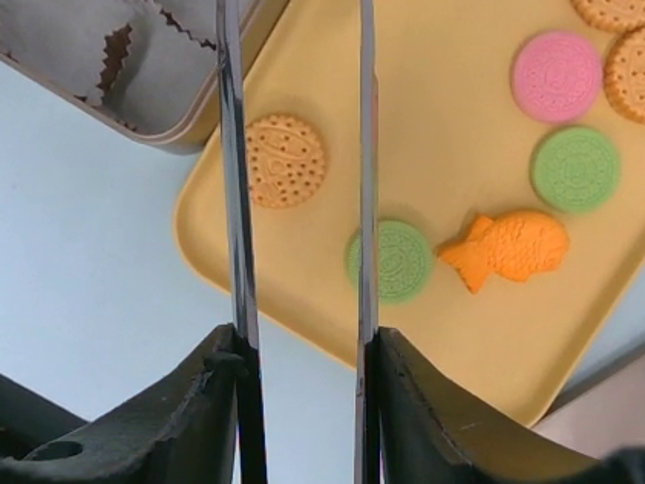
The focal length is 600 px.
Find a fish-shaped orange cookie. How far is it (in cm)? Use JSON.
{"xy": [518, 244], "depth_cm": 29.6}
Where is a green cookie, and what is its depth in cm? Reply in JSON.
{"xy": [576, 163], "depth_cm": 30.1}
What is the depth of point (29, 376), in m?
0.334
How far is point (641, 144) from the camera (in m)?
0.305
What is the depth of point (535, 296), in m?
0.315
